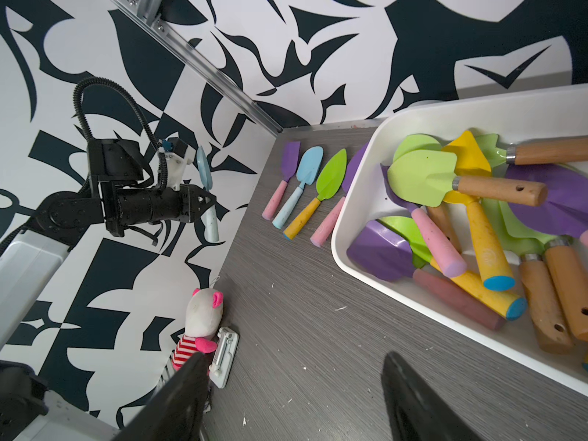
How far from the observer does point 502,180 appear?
0.265 meters

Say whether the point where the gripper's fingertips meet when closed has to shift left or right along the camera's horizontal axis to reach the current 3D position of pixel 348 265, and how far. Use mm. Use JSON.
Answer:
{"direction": "right", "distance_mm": 74}

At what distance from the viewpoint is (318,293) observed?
0.463 meters

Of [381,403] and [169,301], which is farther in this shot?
[169,301]

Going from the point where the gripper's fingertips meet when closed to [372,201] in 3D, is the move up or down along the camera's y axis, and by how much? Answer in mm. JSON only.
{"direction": "up", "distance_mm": 80}

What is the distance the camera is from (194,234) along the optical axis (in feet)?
2.430

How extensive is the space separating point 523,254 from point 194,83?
2.416ft

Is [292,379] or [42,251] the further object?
[292,379]

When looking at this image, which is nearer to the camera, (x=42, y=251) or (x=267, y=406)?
(x=42, y=251)

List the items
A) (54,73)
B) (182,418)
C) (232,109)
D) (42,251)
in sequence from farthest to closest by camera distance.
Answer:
(232,109) → (54,73) → (42,251) → (182,418)

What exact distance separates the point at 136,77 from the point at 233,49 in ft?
0.770

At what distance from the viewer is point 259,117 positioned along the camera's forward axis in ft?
2.490

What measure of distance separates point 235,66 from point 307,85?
199 millimetres

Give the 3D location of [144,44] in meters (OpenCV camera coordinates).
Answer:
(-0.341, -0.377, 0.575)

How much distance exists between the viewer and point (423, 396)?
70 mm

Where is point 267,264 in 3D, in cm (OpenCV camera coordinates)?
(-6.5, 9.9, 60.2)

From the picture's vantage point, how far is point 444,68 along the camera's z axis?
1.210ft

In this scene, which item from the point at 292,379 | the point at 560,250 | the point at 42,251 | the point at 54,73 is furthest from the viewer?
the point at 54,73

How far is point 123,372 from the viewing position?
0.709 metres

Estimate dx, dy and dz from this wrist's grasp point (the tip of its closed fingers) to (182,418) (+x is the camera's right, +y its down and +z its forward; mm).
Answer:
(-31, -3, -30)

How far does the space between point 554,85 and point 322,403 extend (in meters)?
0.523

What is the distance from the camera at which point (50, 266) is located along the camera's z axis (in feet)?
1.136

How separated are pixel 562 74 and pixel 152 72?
2.448 feet

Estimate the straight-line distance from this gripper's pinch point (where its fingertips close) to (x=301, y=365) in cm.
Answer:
38.8

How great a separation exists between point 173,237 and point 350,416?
23.53 inches

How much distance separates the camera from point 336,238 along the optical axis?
1.249 ft

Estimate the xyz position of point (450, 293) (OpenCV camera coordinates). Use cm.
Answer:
(18.7, 8.1, 29.1)
